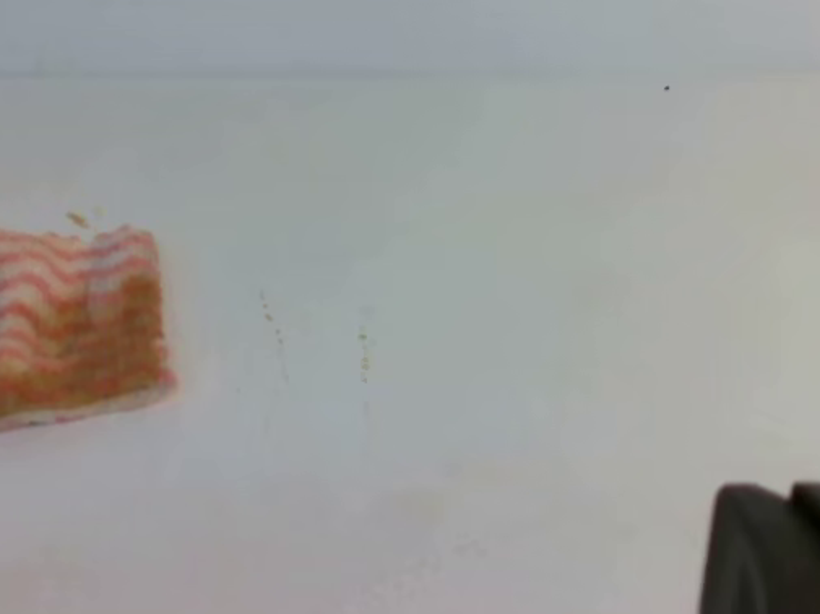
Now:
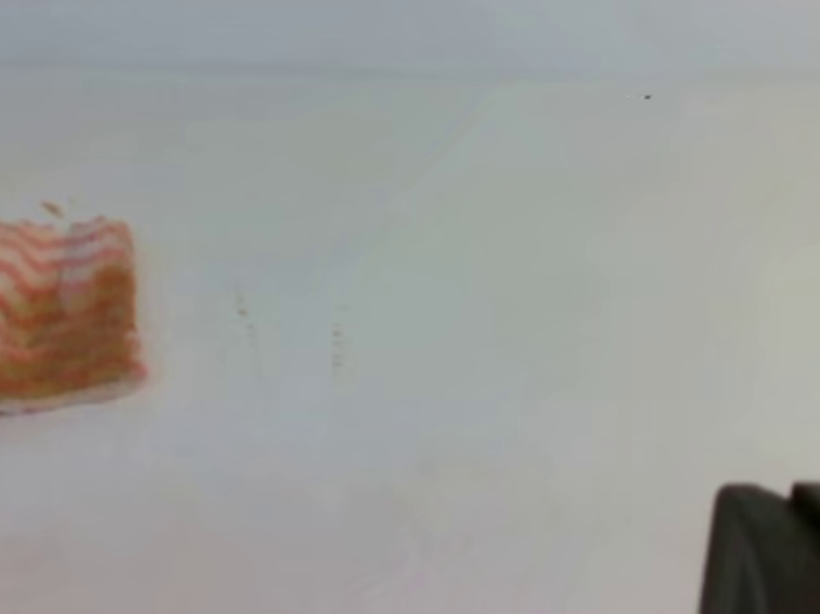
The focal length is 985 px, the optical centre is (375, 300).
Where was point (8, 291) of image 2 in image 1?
[37, 303]
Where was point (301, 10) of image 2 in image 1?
[317, 14]
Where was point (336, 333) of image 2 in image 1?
[362, 335]
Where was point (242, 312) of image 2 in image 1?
[268, 317]
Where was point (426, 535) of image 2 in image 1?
[458, 535]
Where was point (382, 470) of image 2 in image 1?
[412, 471]
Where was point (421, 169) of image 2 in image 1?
[441, 169]
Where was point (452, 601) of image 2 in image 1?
[487, 601]
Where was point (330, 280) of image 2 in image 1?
[354, 282]
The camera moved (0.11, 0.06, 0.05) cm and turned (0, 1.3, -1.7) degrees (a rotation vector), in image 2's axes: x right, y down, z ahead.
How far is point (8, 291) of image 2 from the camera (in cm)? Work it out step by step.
Same point in image 1: (37, 303)
Lens distortion: small
Corrected for the turn = (37, 303) rotated by (0, -1.3, 1.7) degrees = (12, 293)
Parallax in x = 12 - 8 = 4 px, too small to triangulate
Depth by eye ≈ 37.0 cm
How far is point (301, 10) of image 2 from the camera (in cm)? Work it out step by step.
Same point in image 1: (317, 14)
Lens distortion: small
Corrected for the turn = (317, 14) rotated by (0, -1.3, 1.7) degrees = (303, 12)
Parallax in x = 303 - 301 = 2 px, too small to triangulate
Depth by eye ≈ 57.2 cm
